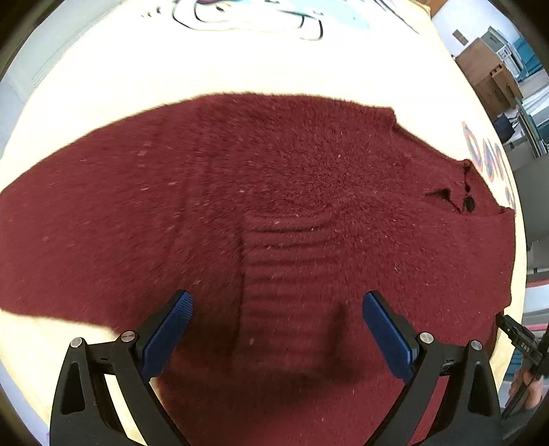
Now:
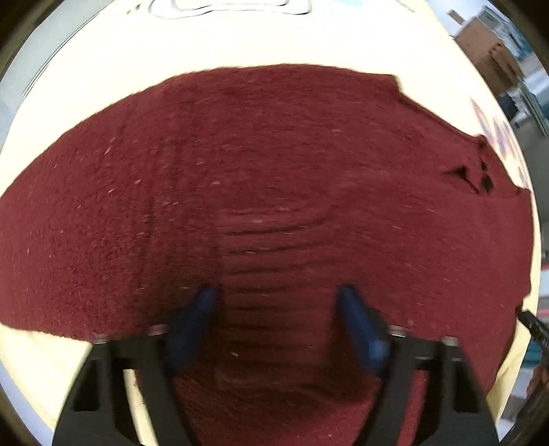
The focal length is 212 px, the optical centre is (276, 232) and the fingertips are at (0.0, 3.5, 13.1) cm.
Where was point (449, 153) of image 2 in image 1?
[434, 177]
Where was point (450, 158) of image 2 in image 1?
[434, 181]
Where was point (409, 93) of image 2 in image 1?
[403, 123]
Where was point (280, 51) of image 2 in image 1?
[294, 78]
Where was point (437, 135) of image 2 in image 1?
[425, 161]
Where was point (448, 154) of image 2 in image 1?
[432, 178]
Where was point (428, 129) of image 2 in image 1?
[417, 156]
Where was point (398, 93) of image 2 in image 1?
[393, 124]
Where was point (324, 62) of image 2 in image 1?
[333, 94]
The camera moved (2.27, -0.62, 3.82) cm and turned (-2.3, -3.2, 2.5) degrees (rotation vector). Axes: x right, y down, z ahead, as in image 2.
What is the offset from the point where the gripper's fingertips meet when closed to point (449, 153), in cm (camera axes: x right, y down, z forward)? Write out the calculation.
Same point in image 1: (434, 177)
Lens distortion: too large to triangulate
Depth ~ 13.8 cm
Right of the camera ~ 16.1 cm
Down from the camera ~ -7.4 cm
Offset = (right, down, depth) - fingertips = (16.1, -7.4, 13.8) - (0.0, 3.5, 13.1) = (16.1, -10.9, 0.7) cm
Between the fingers? no
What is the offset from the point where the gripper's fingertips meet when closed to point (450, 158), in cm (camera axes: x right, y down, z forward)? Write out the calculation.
Same point in image 1: (434, 181)
Lens distortion: too large to triangulate
Depth ~ 13.7 cm
Right of the camera ~ 16.0 cm
Down from the camera ~ -6.8 cm
Offset = (right, down, depth) - fingertips = (16.0, -6.8, 13.7) - (0.0, 3.5, 13.1) = (16.0, -10.3, 0.6) cm
Between the fingers? no
